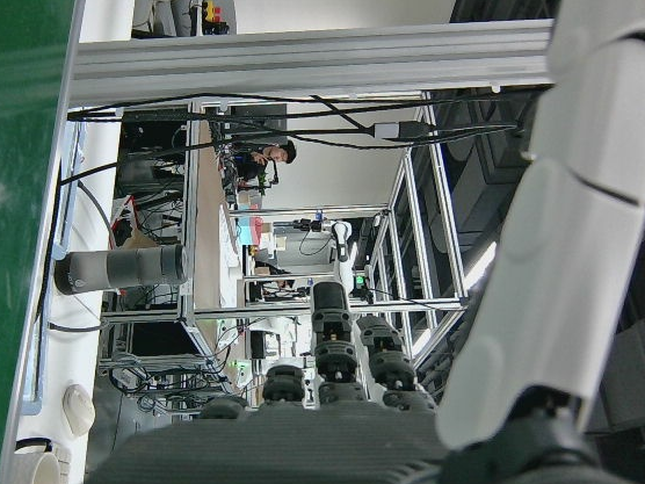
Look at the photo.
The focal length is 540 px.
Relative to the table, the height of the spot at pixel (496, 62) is 348mm.
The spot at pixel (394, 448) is 154mm above the table.
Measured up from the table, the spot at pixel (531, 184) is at 172mm.
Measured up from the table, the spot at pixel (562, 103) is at 176mm.
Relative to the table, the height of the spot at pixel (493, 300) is 166mm.
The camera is 136mm above the table.
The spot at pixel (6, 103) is 0mm above the table.
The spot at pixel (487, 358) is 164mm above the table.
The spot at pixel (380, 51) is 237mm above the table.
